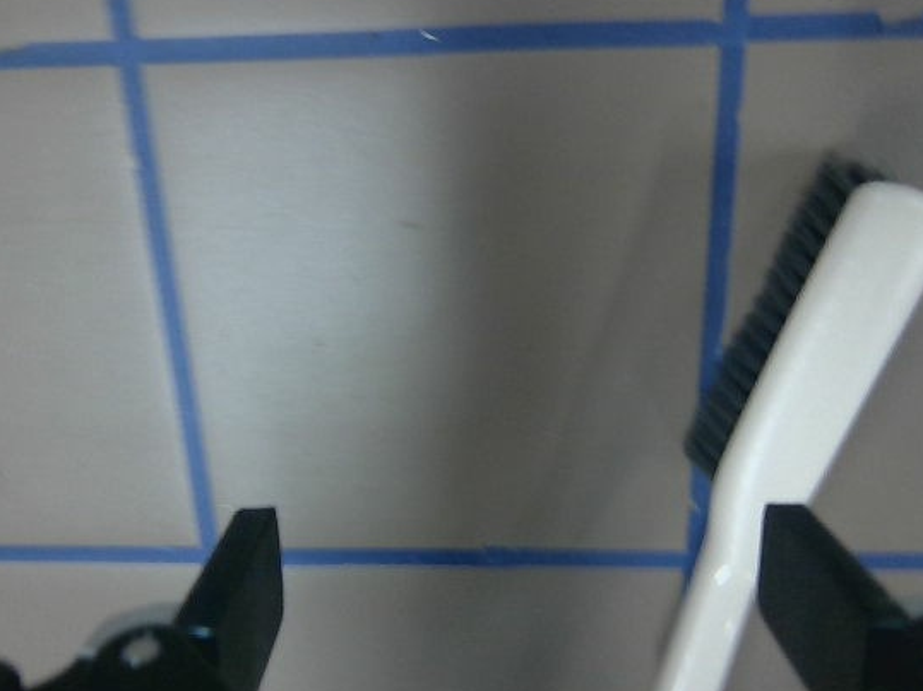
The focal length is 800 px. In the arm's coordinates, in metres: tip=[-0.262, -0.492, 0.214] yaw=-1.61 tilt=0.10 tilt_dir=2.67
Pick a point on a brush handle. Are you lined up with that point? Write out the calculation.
Brush handle: pixel (891, 235)
Going straight down, the gripper lands at: (517, 283)
Gap right in the image ≈ 0.129 m
Gap up in the image ≈ 0.031 m
Image right, in the arm's axes = (cos(yaw), sin(yaw)) = (cos(-1.61), sin(-1.61)) = (-0.039, -0.999)
Image up, in the arm's axes = (-sin(yaw), cos(yaw)) = (0.999, -0.039)
Move = gap right · image right + gap up · image up = 0.129 · (-0.039, -0.999) + 0.031 · (0.999, -0.039) = (0.026, -0.130) m
New position = tip + move = (-0.262, -0.492) + (0.026, -0.130) = (-0.236, -0.622) m
Distance to move = √(0.026² + (-0.130)²) = 0.133 m
Lined up (within 0.02 m)? 0.133 ≥ 0.02, so no
